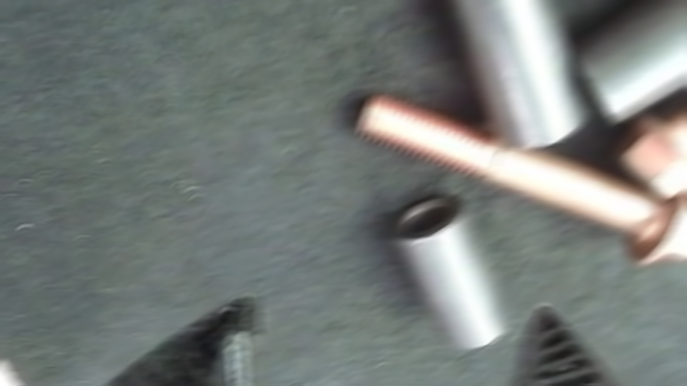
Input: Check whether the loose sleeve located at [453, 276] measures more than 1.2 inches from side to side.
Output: No
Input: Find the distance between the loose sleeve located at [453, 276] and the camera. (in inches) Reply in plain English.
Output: I'd say 6.5 inches.
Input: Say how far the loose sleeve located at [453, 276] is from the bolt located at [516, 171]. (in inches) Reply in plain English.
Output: Close to 1.3 inches.
